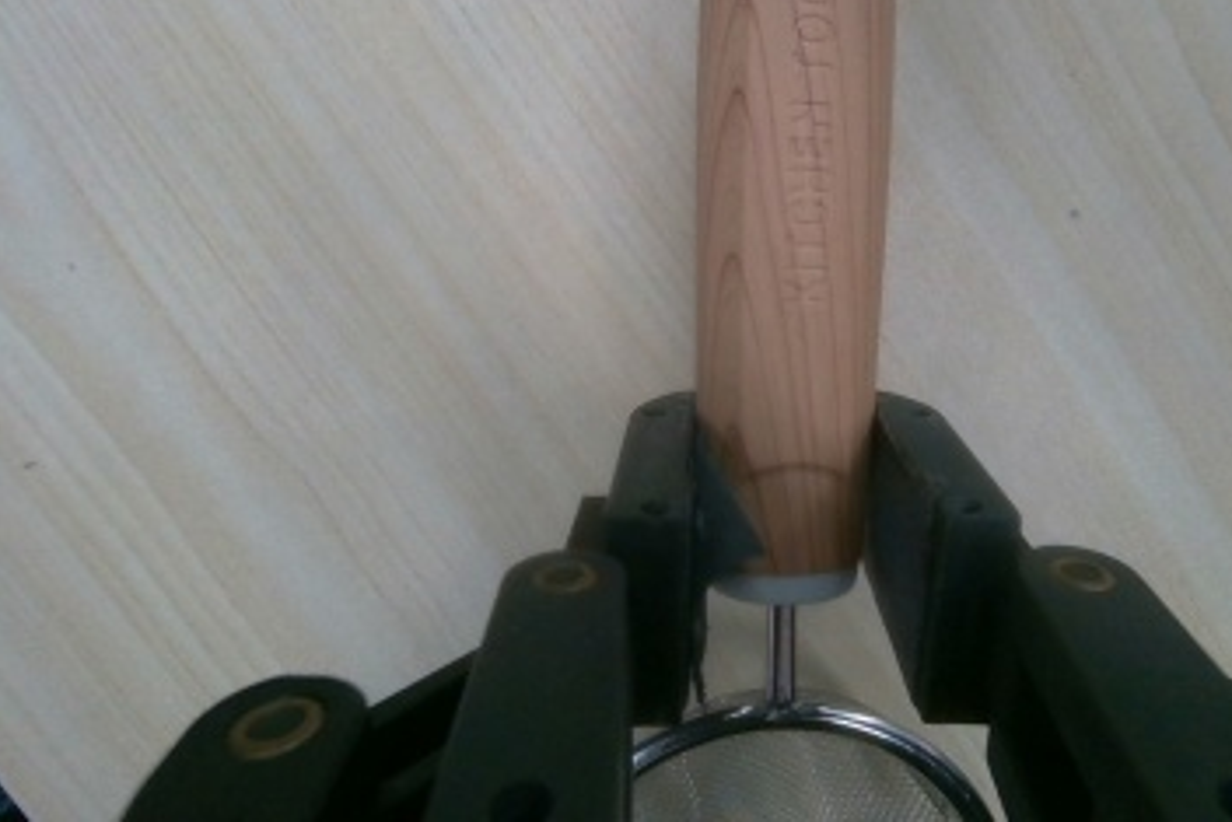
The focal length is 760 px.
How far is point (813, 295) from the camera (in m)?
0.088
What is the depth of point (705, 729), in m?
0.086
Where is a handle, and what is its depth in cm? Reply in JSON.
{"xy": [796, 208], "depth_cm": 8.6}
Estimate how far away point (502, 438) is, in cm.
13.4
